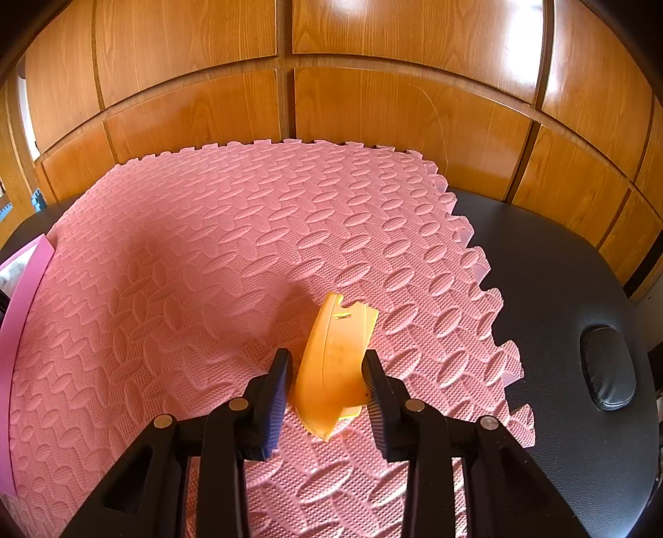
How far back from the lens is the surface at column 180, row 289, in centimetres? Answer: Roughly 15.7 cm from the viewpoint.
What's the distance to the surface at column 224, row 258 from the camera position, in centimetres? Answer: I'd say 17.6 cm.
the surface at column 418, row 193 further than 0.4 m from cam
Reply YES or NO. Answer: NO
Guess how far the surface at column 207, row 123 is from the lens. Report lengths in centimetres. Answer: I'd say 31.4 cm.
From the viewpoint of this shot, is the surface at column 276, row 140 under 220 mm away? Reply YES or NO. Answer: NO
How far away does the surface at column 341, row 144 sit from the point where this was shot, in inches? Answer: I'd estimate 13.4 in.
